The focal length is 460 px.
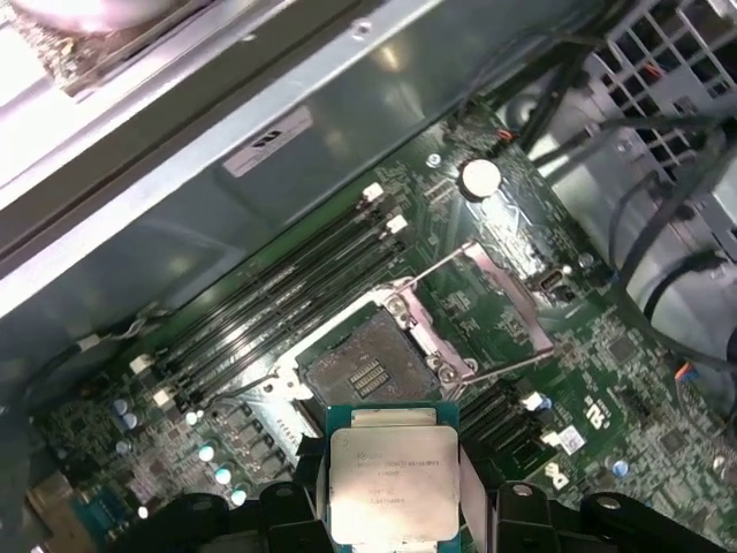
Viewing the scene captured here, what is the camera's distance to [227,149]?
0.101 meters

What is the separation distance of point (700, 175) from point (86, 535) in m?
0.331

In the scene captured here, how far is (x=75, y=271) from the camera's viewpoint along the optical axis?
0.104m

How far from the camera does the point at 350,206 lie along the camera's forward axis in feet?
0.813

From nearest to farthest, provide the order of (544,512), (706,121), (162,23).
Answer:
(544,512) < (706,121) < (162,23)

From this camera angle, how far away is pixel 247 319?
24.8 cm

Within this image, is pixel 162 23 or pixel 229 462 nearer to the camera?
pixel 229 462

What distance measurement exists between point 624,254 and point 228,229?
224 millimetres

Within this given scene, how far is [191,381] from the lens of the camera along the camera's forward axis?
0.244m

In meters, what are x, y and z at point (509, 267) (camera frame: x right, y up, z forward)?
(0.079, 0.009, 0.253)

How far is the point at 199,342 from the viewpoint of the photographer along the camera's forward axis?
24.6 cm

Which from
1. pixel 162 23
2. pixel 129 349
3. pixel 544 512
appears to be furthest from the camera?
pixel 162 23

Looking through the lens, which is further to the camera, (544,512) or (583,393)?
(583,393)

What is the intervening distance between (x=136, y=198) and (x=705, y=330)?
0.307m

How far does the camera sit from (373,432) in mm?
151

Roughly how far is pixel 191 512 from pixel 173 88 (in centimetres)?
9.4

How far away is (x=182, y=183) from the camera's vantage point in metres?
0.101

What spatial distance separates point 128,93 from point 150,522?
261 mm

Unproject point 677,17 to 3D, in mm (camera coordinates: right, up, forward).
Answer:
(138, 118, 201)

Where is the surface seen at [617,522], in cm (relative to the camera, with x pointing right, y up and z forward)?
(5.5, -5.2, 9.8)

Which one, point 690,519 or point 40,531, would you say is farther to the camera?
point 690,519

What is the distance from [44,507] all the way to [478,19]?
28.3cm

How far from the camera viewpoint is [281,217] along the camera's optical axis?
0.742 ft
